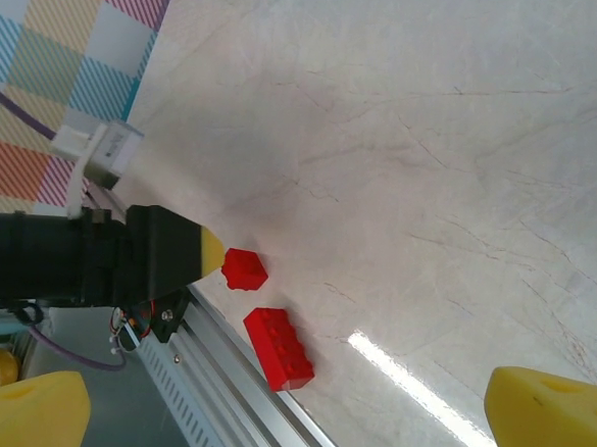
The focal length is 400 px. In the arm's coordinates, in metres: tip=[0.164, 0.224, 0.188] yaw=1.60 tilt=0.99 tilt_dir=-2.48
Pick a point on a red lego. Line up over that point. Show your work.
Red lego: at (285, 362)
Spot straight below the gripper: (503, 366)
Error right in the image ≈ -0.141 m
Error up in the image ≈ 0.002 m
Image right, in the arm's axes = (cos(yaw), sin(yaw)) = (cos(1.60), sin(1.60)) = (-0.029, 1.000)
Image up, in the arm's axes = (-sin(yaw), cos(yaw)) = (-1.000, -0.029)
Move = error right * image right + error up * image up = -0.141 * (-0.029, 1.000) + 0.002 * (-1.000, -0.029) = (0.002, -0.141) m
New position = tip + move = (0.164, 0.224) + (0.002, -0.141) = (0.166, 0.083) m
Distance to move = sqrt(0.002^2 + (-0.141)^2) = 0.141 m
Already lined up (within 0.02 m)? 0.141 >= 0.02, so no
